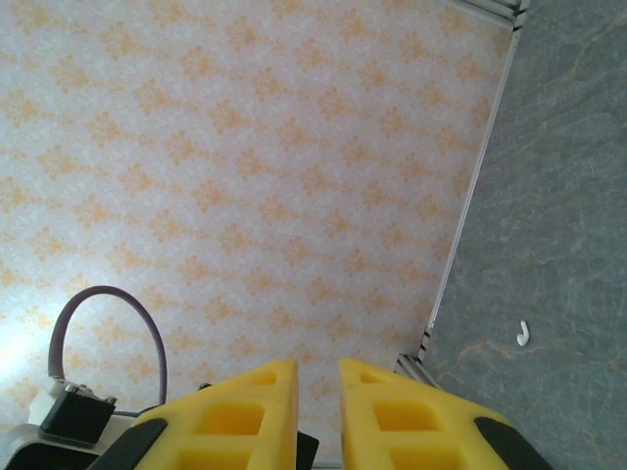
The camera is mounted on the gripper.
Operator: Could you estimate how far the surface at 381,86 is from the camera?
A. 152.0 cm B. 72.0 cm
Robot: B
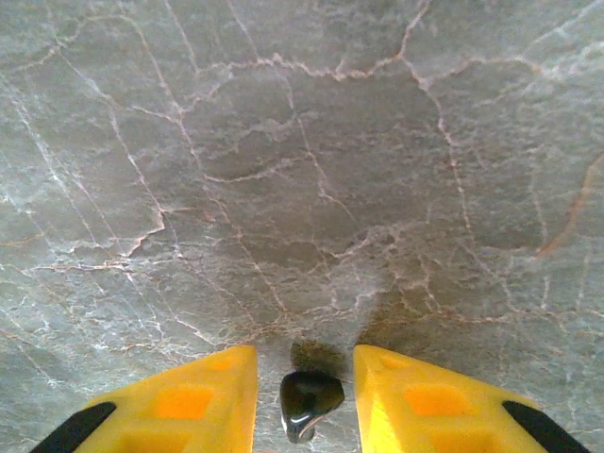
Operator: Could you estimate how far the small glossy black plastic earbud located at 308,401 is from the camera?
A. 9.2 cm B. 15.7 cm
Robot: A
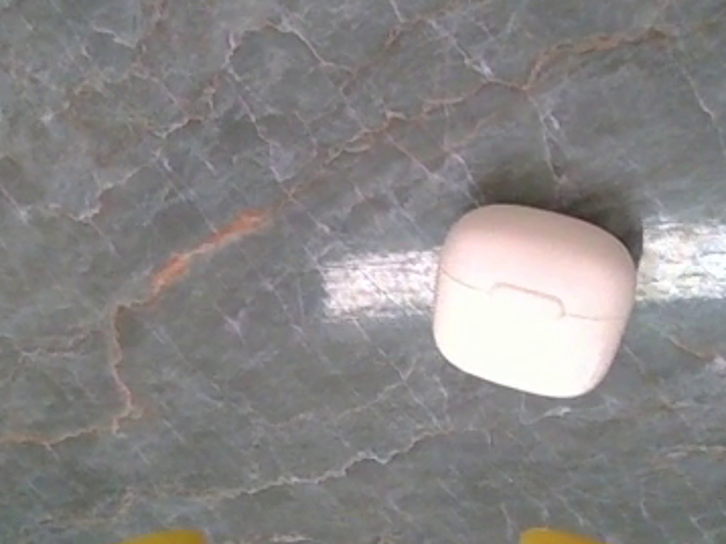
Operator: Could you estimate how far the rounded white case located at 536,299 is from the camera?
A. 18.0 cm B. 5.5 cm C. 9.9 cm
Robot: A
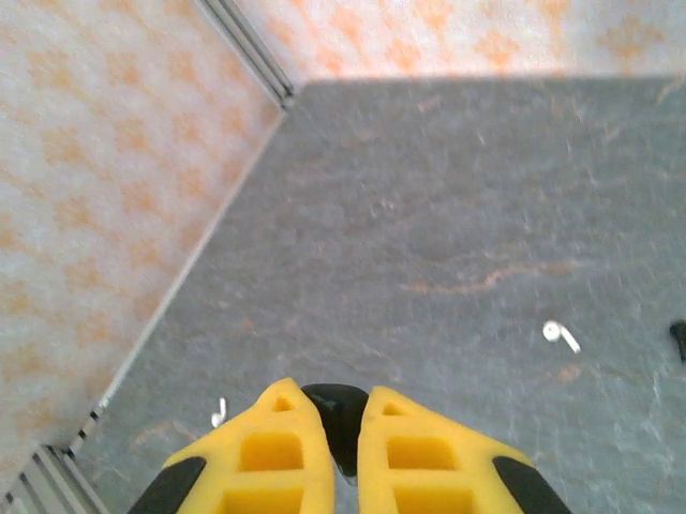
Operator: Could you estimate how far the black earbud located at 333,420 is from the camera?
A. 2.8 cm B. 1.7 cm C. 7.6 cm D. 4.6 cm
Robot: C
